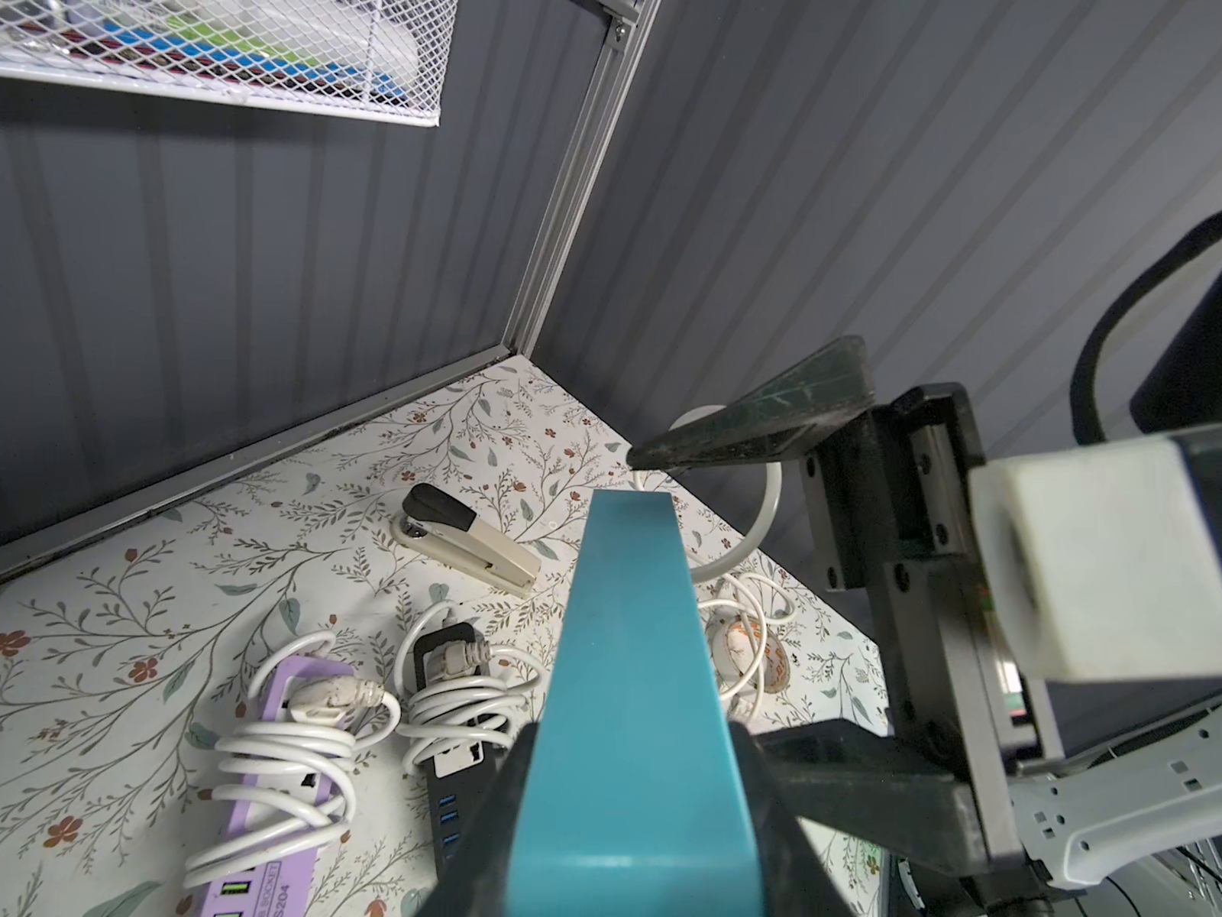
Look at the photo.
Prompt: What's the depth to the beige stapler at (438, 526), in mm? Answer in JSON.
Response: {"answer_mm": 491}

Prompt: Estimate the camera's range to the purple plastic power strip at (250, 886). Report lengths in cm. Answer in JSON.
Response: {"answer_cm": 27.3}

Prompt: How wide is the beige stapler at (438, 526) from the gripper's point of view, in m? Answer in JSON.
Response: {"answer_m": 0.057}

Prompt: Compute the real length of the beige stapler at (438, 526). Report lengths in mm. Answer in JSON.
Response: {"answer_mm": 141}

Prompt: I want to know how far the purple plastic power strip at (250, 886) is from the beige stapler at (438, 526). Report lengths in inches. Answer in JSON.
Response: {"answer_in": 10.5}

